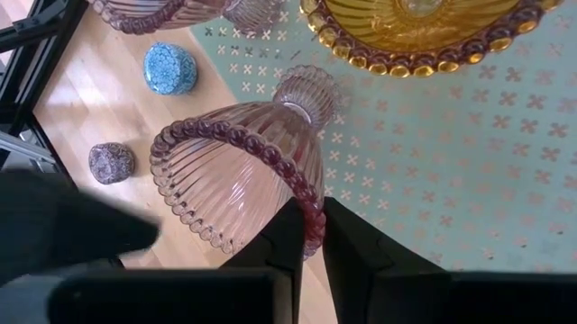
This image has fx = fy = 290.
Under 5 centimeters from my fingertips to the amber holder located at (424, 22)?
No.

